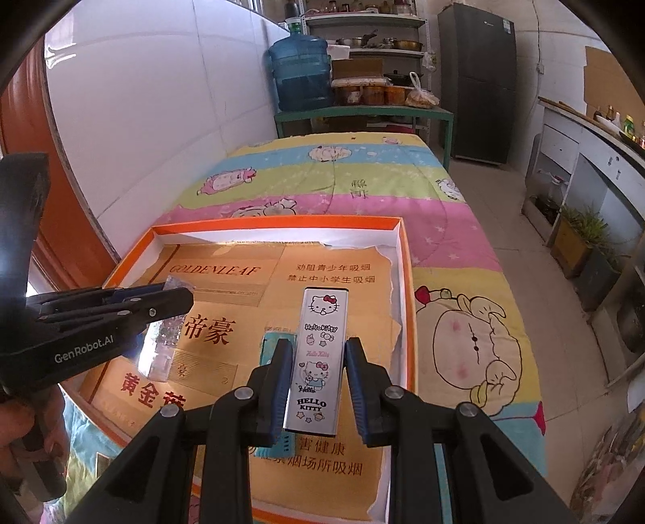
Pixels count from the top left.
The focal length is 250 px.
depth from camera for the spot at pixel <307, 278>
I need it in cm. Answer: That's 21.1 centimetres.
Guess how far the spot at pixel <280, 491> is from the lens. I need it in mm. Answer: 103 millimetres.
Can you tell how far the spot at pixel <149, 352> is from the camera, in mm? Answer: About 145 millimetres from the camera.
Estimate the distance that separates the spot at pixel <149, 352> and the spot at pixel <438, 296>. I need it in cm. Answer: It's about 23.0 centimetres.
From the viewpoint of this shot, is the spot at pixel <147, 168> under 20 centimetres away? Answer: no
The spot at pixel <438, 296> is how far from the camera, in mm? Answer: Depth: 187 millimetres.
